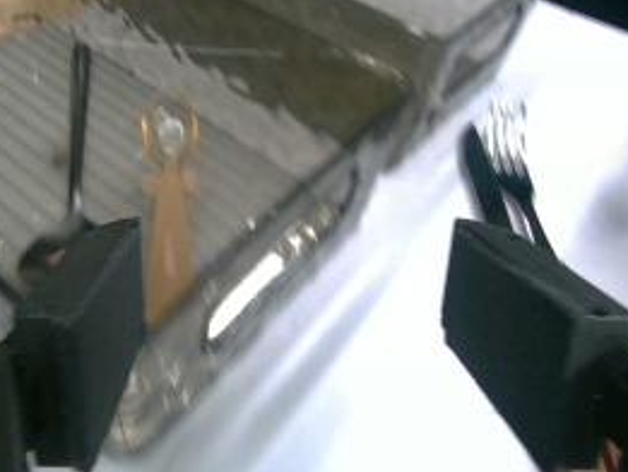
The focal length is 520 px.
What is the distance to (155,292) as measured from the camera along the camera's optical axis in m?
0.203

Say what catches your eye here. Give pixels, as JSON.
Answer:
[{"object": "clear bin", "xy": [280, 282]}]

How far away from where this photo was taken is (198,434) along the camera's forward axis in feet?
0.583

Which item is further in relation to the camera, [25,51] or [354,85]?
[25,51]

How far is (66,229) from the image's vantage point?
0.708 ft

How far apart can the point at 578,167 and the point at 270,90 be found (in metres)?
0.185

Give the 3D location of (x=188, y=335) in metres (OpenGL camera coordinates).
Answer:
(-0.034, -0.027, -0.140)

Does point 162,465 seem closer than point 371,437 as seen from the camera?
Yes

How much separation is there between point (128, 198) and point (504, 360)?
0.190 metres

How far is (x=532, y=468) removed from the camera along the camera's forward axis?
0.652 feet

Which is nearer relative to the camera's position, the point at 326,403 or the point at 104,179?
the point at 326,403

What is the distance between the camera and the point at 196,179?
250 millimetres

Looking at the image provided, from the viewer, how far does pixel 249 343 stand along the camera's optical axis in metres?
0.203

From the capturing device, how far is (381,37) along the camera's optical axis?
231mm

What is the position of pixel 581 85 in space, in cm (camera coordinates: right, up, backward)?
(17.8, 10.2, -37.2)

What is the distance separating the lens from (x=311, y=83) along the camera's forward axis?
0.225 m

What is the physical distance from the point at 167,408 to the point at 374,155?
0.116m

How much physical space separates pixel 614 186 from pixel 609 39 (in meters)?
0.176
